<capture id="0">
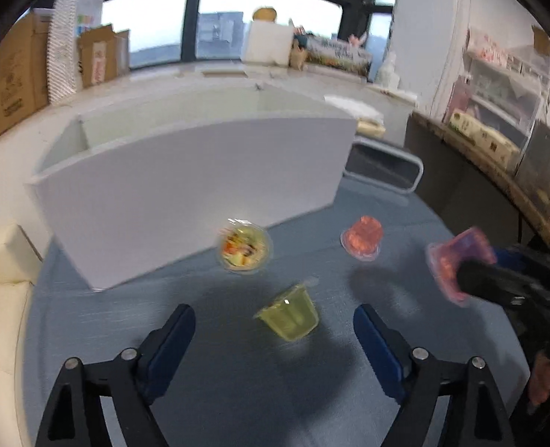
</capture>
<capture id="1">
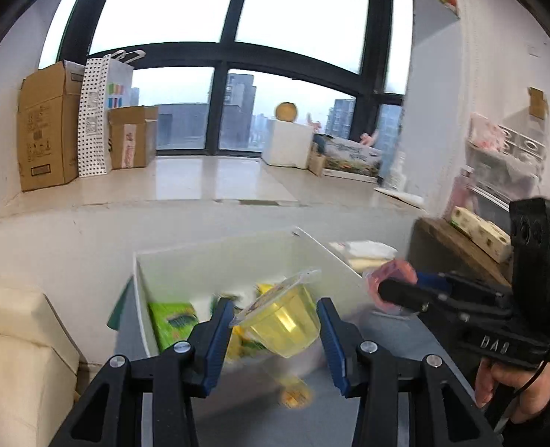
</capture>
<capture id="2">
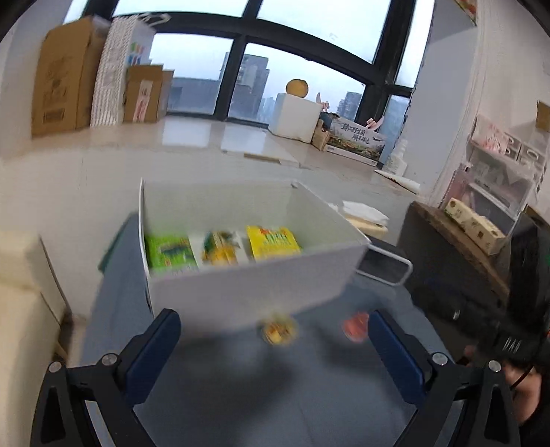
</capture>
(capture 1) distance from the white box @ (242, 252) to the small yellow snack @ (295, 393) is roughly 23.3 cm
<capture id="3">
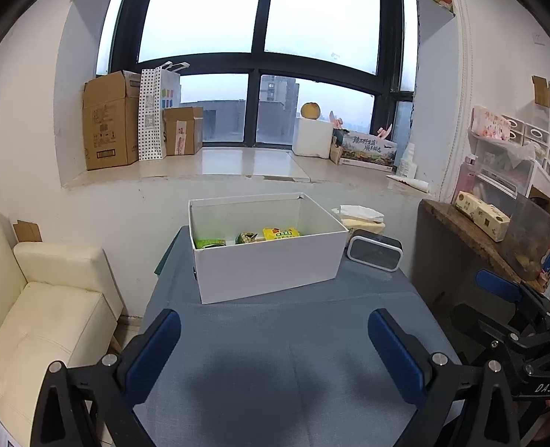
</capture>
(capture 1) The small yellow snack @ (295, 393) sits 21.7 cm from the camera.
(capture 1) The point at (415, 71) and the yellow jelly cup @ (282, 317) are 106.9 cm apart.
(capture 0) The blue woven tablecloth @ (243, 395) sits 11.7 cm from the camera.
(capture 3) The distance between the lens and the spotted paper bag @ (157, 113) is 73.6 cm.
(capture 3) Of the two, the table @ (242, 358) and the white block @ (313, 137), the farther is the white block.
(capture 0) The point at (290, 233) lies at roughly 23.7 cm from the camera.
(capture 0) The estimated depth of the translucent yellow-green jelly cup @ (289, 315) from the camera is 14.3 cm.
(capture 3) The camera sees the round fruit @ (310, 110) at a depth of 96.1 cm.
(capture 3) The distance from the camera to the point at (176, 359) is 26.8 cm.
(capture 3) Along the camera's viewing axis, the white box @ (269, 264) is 38.2 cm out.
